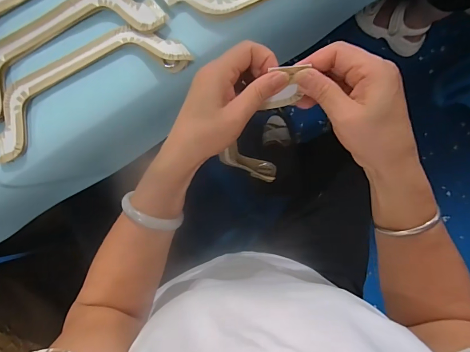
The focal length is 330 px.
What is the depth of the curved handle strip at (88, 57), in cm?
39.8
